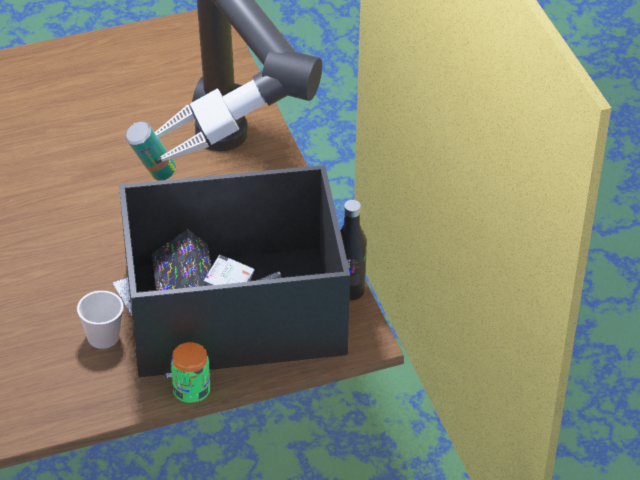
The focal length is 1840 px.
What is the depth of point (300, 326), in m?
3.44
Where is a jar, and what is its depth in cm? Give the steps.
Pixel: (190, 372)
Opposite edges: (188, 343), (192, 402)
Apparent size = sqrt((192 - 188)**2 + (402 - 343)**2) = 59 px
Actual size ~ 11.3 cm
Depth = focal length * actual size / apparent size = 1840 * 11.3 / 59 = 352.4 cm
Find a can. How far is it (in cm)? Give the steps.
Pixel: (150, 150)
Opposite edges: (140, 158), (161, 143)
Apparent size = sqrt((161 - 140)**2 + (158 - 143)**2) = 26 px
Actual size ~ 5.0 cm
Depth = focal length * actual size / apparent size = 1840 * 5.0 / 26 = 353.8 cm
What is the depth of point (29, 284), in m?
3.64
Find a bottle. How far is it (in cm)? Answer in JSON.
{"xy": [354, 248], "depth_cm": 352.1}
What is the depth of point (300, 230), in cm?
367.5
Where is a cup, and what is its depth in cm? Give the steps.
Pixel: (101, 318)
Opposite edges: (100, 291), (100, 348)
Apparent size = 348 - 291 = 57 px
Actual size ~ 10.9 cm
Depth = focal length * actual size / apparent size = 1840 * 10.9 / 57 = 351.9 cm
